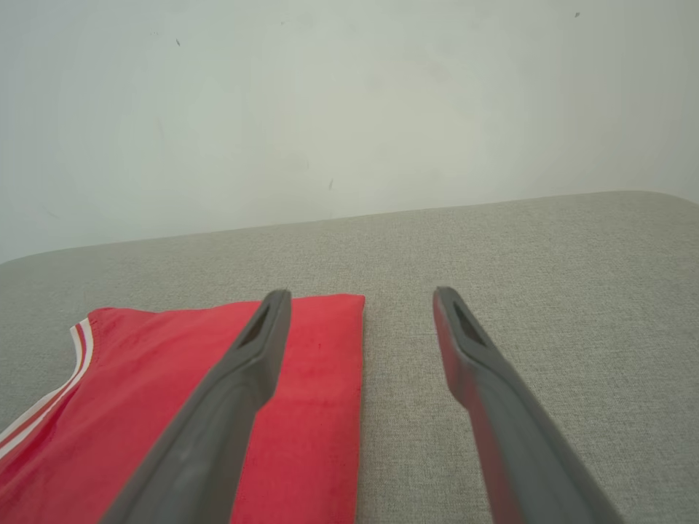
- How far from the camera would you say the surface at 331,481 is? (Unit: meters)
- The camera is 0.172m from the surface at 331,481.
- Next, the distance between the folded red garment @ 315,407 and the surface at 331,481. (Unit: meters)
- About 0.040m apart.
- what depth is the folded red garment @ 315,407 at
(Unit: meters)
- Looks like 0.199m.
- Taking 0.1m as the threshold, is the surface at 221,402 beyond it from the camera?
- no
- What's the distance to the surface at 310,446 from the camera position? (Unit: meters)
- 0.184m from the camera.
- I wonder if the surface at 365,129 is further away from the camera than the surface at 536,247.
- yes
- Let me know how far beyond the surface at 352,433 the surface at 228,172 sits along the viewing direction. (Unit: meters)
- By about 0.474m.
